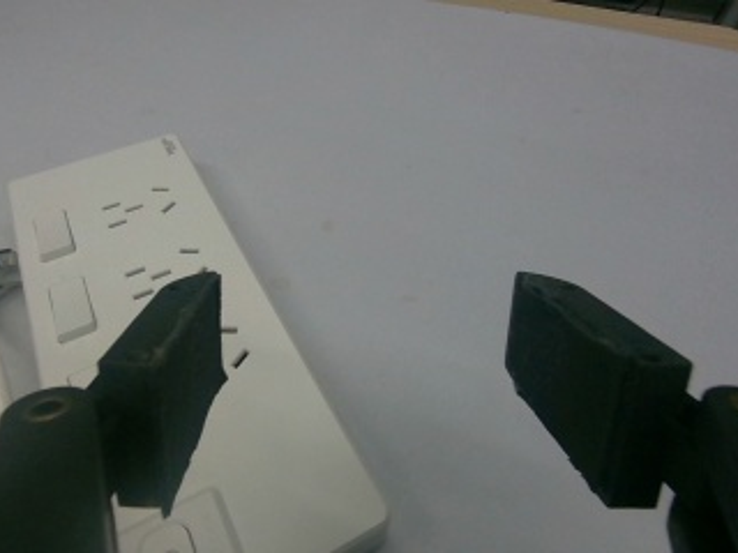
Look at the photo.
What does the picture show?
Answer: A white power strip lies on a pale surface, with two dark gripper fingers in the foreground.
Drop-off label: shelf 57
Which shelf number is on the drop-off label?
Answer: The drop-off label says shelf 57.
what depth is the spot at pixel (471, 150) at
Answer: Approx. 306 mm.
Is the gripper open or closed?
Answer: Open
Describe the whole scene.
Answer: A pale, mostly bare surface fills the view, with a white power strip with switches and sockets on the left. Two dark gripper fingers reach in from the lower left and lower right. A light wood-coloured edge shows at the top right.
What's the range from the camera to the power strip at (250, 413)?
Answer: Approx. 165 mm.
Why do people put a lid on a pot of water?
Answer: A lid traps heat, so the water boils sooner.
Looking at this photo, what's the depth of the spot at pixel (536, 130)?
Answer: Approx. 324 mm.
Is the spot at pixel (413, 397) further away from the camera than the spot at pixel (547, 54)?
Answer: No.
